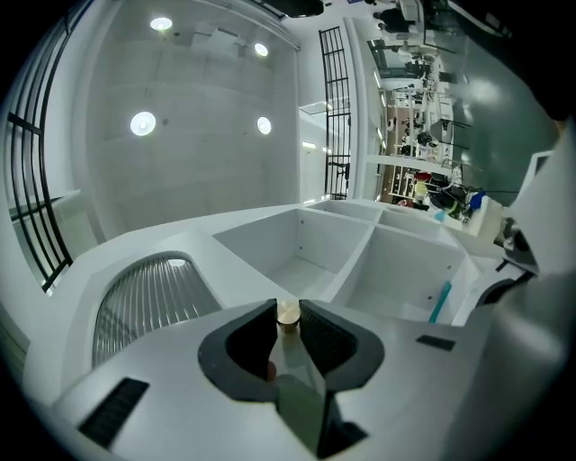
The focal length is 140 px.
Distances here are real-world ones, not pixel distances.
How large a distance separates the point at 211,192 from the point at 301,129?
14.650 ft

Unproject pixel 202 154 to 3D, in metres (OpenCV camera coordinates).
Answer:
(-2.736, -2.532, 3.695)

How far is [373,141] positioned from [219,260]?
18.230 ft

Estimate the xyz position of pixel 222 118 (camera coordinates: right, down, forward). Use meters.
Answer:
(-2.213, -3.940, 3.655)

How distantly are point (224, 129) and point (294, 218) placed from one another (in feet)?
17.337

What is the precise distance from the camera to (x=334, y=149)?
184.95 inches

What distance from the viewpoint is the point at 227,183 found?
4583 mm

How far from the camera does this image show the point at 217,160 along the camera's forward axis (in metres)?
4.097

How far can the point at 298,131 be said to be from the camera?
456.2cm

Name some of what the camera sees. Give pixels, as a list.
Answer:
- small brass knob [288, 312]

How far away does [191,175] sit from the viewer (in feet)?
11.921

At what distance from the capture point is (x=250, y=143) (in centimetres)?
466.7

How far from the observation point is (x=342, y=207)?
73.8 centimetres

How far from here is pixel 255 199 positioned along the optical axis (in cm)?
555.0

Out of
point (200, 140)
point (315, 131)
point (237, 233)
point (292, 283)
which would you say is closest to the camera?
point (237, 233)

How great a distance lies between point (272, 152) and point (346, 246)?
233.36 inches

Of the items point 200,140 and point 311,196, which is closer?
point 200,140

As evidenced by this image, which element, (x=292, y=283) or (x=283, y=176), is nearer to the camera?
(x=292, y=283)
